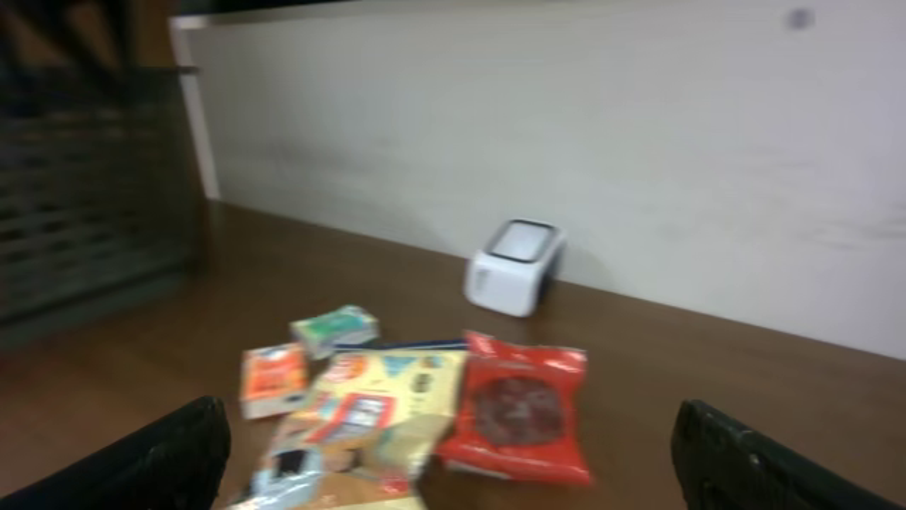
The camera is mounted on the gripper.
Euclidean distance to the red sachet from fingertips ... 0.265 metres
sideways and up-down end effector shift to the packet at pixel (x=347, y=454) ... left: 0.064 metres, then down: 0.160 metres
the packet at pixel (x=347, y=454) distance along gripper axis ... 0.134 metres
